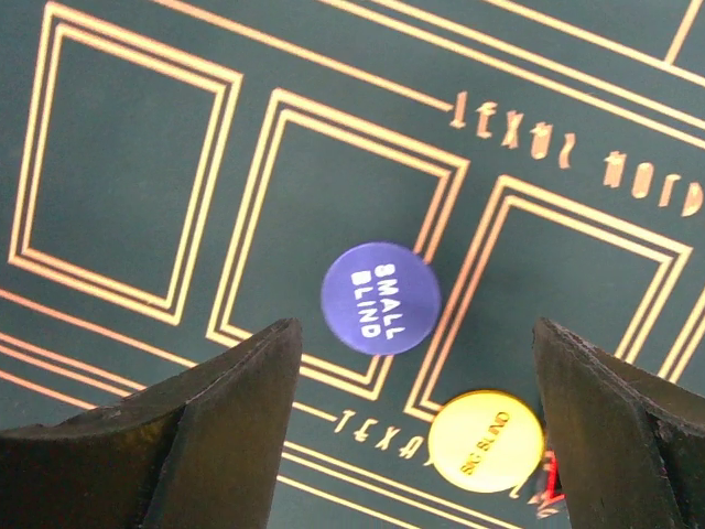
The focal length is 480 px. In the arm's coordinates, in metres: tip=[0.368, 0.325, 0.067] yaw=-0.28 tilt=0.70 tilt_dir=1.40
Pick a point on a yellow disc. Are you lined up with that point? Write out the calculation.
Yellow disc: at (487, 435)
Where the gripper would land if it went straight down: (424, 321)
Offset right in the image ≈ 0.027 m
Offset up in the image ≈ -0.051 m
Image right, in the arm's axes = (cos(yaw), sin(yaw)) = (cos(-0.28), sin(-0.28)) = (0.961, -0.276)
Image up, in the arm's axes = (-sin(yaw), cos(yaw)) = (0.276, 0.961)
Move = offset right * image right + offset up * image up = 0.027 * (0.961, -0.276) + (-0.051) * (0.276, 0.961) = (0.012, -0.056) m
Goal = tip + move = (0.368, 0.325) + (0.012, -0.056) = (0.380, 0.269) m
Distance to move = sqrt(0.012^2 + (-0.056)^2) = 0.057 m
Lined up (within 0.02 m)? 0.057 >= 0.02, so no
